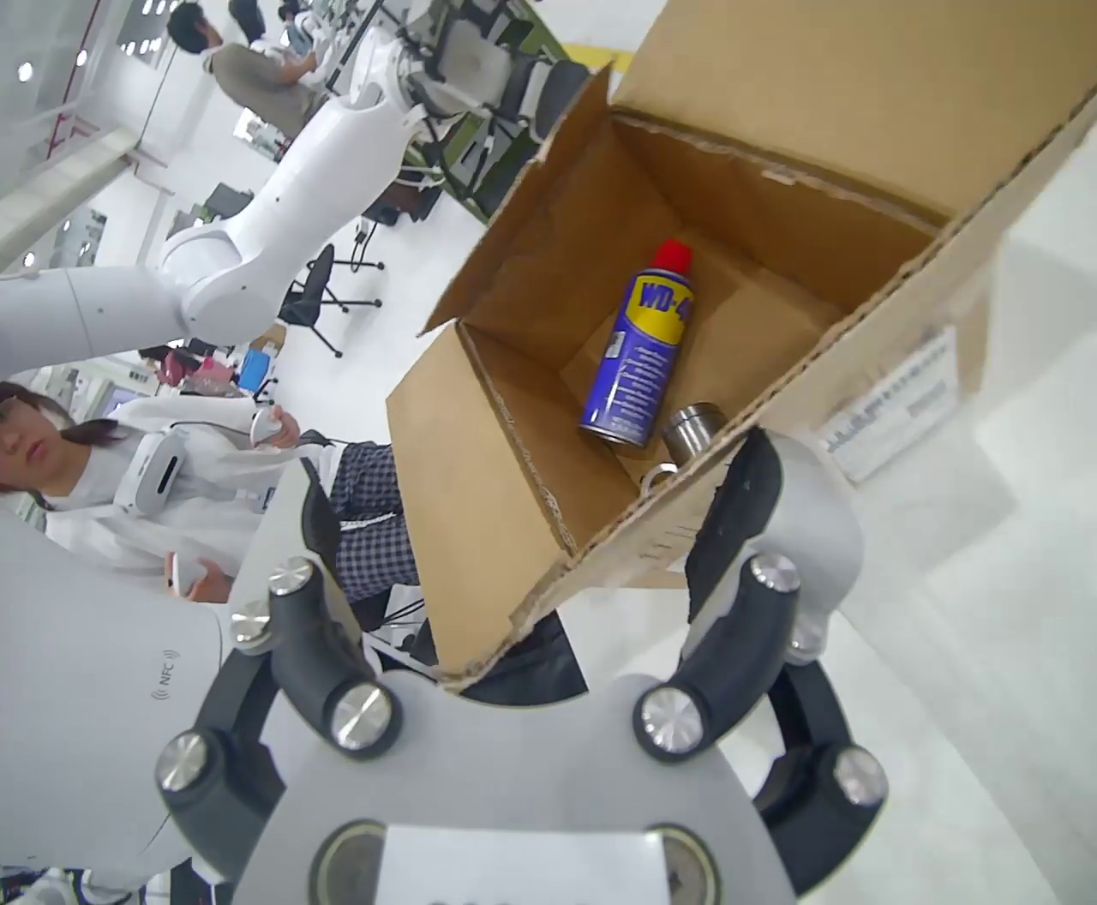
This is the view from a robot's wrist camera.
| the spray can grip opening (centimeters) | 6.2 |
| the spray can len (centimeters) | 19.7 |
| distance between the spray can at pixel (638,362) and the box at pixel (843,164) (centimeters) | 20.9 |
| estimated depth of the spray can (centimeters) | 36.8 |
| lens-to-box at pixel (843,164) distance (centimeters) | 17.4 |
